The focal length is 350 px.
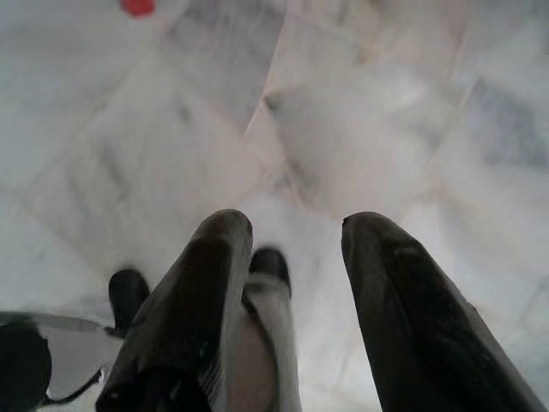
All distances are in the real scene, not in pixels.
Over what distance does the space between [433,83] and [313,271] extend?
39.6cm

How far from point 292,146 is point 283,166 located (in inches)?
1.54

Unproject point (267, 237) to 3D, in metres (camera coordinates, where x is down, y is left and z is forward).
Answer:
(0.066, 0.009, 0.623)

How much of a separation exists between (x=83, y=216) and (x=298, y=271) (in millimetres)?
407

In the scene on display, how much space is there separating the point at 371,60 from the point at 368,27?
58mm

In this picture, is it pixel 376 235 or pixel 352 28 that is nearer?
pixel 376 235

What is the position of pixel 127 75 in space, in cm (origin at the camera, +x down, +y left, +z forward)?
(-22.8, 26.5, 63.3)

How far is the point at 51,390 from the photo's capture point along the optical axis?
0.313 metres

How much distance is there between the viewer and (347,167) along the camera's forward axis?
615 mm

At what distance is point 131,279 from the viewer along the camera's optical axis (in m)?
0.624

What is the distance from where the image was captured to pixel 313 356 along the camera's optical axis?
0.617 metres

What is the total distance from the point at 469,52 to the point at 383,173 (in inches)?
10.33

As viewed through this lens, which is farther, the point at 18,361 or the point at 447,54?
the point at 447,54

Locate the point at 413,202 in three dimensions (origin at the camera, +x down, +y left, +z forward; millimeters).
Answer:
(5, -252, 612)

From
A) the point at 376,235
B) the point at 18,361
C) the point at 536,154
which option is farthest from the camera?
the point at 536,154

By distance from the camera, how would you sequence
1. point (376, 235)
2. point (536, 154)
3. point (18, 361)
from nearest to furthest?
point (376, 235) < point (18, 361) < point (536, 154)

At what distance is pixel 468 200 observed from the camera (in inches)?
23.94

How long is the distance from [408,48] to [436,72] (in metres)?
0.065

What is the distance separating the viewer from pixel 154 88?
2.066 feet

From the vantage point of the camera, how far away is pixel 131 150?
2.078ft

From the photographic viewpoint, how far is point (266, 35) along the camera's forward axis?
0.620 metres

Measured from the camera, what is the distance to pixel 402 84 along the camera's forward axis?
2.003 feet
